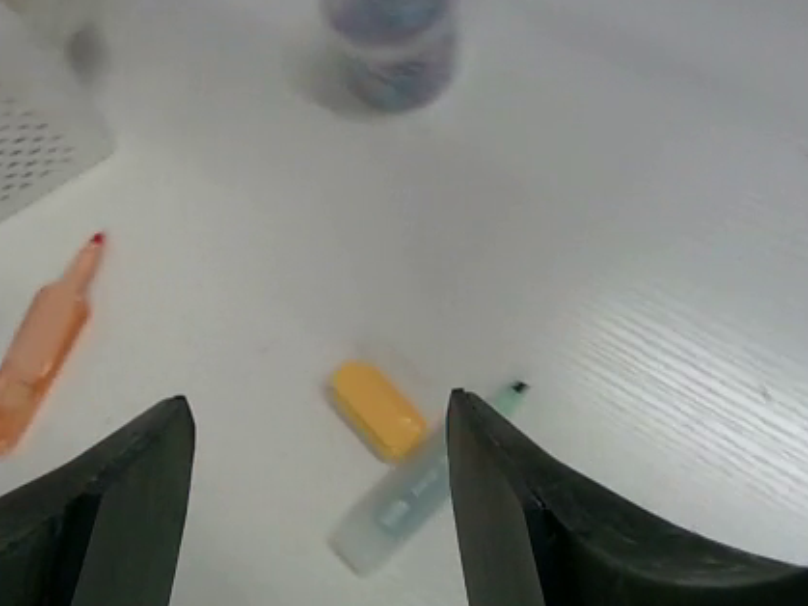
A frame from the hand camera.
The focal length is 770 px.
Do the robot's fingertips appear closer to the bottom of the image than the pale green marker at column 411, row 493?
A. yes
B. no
B
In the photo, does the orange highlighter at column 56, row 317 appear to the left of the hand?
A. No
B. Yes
B
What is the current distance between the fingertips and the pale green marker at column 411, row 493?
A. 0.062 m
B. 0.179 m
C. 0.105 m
B
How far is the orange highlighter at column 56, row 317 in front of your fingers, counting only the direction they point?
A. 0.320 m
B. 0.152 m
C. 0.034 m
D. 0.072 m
B
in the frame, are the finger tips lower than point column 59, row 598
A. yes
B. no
B
